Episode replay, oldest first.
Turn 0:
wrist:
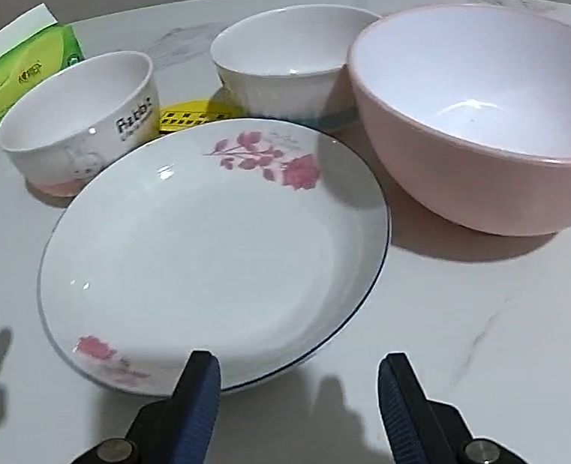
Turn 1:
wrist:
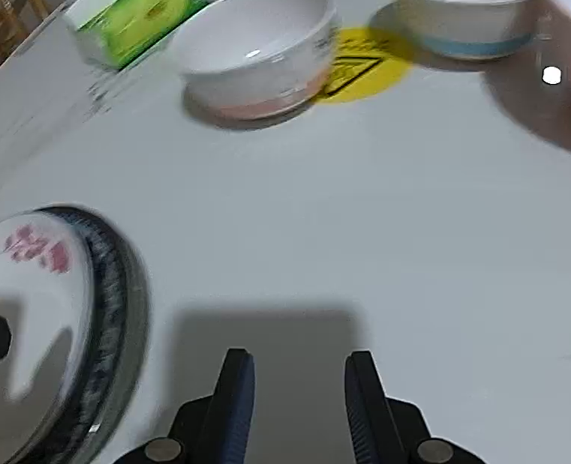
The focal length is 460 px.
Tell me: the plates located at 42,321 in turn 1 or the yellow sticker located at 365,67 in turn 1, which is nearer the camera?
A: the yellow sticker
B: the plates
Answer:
B
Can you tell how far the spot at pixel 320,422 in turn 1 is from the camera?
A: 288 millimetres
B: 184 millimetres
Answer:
B
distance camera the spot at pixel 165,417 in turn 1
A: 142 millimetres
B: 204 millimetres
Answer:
B
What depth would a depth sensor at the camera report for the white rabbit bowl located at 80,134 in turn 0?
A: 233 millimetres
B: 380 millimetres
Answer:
A
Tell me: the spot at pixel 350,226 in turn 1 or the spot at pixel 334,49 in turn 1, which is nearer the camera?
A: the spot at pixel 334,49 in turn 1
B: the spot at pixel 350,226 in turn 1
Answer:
B
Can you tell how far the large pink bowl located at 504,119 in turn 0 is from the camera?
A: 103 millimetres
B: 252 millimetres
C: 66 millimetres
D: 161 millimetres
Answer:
B
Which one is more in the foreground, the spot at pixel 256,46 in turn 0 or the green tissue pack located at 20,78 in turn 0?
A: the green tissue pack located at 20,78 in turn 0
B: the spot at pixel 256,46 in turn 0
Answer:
B
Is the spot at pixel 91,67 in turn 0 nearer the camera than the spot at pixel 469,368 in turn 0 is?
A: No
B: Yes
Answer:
A
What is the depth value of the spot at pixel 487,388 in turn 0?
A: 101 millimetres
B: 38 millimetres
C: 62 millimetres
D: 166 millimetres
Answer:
D
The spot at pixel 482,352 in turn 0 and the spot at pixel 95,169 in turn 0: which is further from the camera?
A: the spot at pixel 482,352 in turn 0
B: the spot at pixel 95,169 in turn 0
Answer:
B
